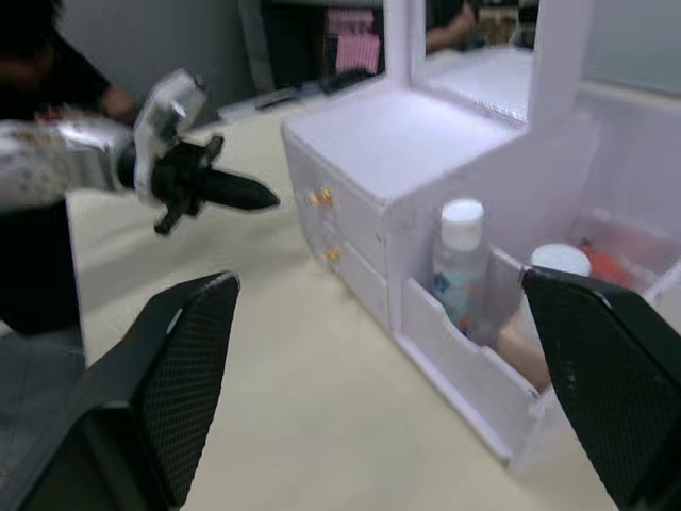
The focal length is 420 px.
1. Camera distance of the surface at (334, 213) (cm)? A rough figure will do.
30
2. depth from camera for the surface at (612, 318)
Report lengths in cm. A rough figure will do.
7
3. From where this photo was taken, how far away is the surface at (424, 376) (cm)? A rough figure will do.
28
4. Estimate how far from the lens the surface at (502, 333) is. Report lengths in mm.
214
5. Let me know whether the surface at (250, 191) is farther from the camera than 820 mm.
No.
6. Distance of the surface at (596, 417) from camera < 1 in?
No.
